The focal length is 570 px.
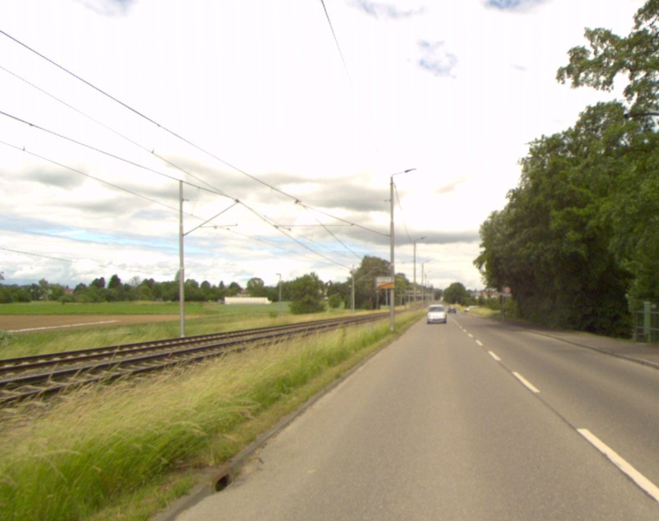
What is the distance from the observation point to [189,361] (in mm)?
19189

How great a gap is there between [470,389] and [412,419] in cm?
318

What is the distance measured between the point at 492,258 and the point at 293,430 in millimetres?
34082

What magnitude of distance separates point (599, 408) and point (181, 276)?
27.4m

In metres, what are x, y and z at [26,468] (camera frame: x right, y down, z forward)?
(-1.92, 1.37, 4.08)

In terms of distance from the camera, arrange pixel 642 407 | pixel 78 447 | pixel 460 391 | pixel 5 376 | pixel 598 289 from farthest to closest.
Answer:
pixel 598 289, pixel 5 376, pixel 460 391, pixel 642 407, pixel 78 447

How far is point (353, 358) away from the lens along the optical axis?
56.2ft

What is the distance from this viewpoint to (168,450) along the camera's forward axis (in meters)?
5.14

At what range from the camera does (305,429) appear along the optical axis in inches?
314

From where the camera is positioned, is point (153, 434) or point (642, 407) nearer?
point (153, 434)

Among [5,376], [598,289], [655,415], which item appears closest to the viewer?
[655,415]

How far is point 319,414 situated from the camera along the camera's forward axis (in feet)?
27.5

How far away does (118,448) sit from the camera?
467 cm

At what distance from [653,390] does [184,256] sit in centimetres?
2701

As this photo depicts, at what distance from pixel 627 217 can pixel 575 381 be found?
5.81 meters

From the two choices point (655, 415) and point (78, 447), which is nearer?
point (78, 447)

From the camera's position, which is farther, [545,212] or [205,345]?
[545,212]

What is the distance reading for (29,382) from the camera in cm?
1412

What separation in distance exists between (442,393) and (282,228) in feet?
74.9

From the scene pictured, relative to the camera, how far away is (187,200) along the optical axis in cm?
3345

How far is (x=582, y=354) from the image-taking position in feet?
58.4

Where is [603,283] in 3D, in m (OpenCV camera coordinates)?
(16.79, 1.27, 32.20)

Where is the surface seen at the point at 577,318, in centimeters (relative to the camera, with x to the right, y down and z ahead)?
(1511, 343, 3216)
